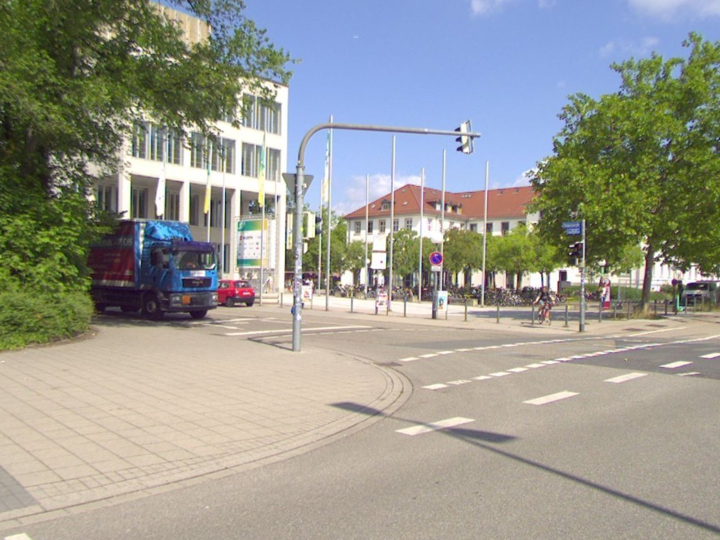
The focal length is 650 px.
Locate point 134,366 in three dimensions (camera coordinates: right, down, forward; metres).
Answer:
(-3.73, 1.53, 10.35)

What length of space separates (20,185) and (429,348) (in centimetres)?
1184

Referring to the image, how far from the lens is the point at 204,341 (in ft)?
53.1

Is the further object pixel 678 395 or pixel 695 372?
pixel 695 372

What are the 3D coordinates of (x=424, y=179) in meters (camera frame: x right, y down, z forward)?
(4.82, -6.63, 50.31)

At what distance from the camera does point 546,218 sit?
30.8 m

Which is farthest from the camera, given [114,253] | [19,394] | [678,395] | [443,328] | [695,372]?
[114,253]

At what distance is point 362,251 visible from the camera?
5927cm

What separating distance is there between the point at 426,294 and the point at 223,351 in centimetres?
3990

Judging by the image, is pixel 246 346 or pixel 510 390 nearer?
pixel 510 390

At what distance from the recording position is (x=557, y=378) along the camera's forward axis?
36.9 ft

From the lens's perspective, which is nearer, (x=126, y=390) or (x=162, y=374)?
(x=126, y=390)

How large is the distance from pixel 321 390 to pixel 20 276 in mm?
8672

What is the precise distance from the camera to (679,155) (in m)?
29.7

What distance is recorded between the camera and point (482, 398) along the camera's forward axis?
915 centimetres

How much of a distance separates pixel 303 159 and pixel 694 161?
2131 centimetres

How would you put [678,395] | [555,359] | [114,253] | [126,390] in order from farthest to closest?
[114,253], [555,359], [678,395], [126,390]

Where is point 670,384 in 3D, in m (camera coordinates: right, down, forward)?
(4.92, 1.77, 10.66)

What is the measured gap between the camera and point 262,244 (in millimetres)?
37614

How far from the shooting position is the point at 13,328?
40.3ft

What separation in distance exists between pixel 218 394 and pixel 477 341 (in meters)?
10.7

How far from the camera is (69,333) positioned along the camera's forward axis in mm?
14435

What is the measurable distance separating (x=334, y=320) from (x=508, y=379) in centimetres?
1587
